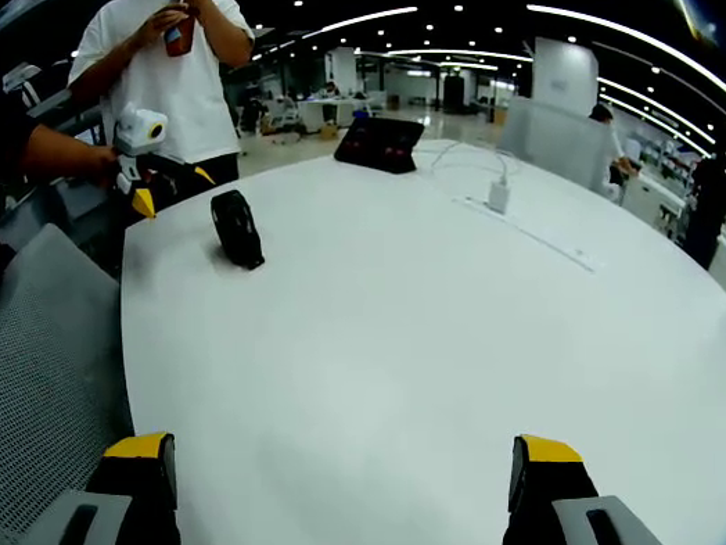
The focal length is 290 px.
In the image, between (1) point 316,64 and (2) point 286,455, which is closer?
(2) point 286,455

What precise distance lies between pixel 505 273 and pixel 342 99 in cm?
431.7

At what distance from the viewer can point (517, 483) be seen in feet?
0.243

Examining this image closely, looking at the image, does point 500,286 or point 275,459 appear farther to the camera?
point 500,286

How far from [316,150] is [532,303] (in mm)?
3568

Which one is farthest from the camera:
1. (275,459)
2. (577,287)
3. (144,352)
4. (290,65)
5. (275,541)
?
(290,65)

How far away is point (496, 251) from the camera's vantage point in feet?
1.219

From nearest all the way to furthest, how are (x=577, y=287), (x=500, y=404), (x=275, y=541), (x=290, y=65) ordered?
(x=275, y=541)
(x=500, y=404)
(x=577, y=287)
(x=290, y=65)

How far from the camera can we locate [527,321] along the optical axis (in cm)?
27.2

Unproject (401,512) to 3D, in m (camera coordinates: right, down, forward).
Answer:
(0.028, 0.152, 0.141)

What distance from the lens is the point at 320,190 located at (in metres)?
0.545

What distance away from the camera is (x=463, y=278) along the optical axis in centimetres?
32.7

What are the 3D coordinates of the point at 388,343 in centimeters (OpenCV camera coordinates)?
(2.3, 6.2, 25.5)

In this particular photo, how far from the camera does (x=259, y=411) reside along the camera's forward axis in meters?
0.200

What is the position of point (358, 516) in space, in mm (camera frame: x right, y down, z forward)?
(0, 153, 139)

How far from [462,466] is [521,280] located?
9.30 inches

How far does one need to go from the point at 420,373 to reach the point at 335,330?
0.287 ft

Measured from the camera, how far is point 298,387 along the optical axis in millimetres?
219

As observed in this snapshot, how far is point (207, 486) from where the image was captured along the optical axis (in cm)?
14.5

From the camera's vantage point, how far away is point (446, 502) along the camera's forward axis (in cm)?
14.4

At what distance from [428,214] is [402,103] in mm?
5518

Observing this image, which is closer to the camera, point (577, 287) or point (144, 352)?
point (144, 352)

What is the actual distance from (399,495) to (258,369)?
15.5 cm
